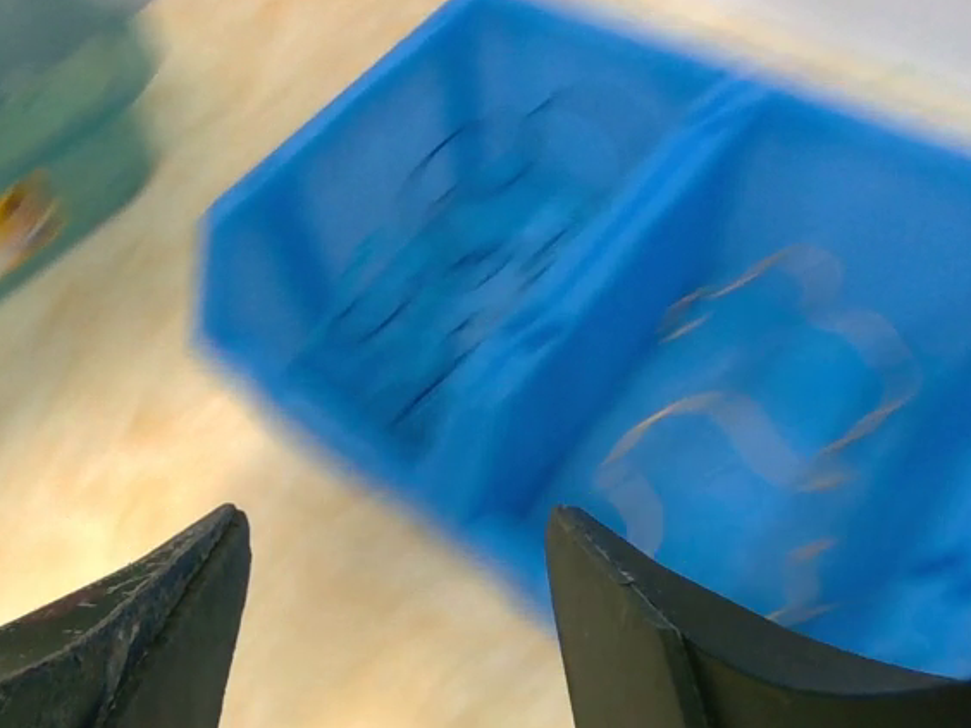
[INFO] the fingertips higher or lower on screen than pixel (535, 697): higher
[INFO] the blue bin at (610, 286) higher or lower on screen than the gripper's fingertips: higher
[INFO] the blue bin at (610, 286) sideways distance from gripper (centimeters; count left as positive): -7.5
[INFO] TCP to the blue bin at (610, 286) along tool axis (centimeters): 13.5
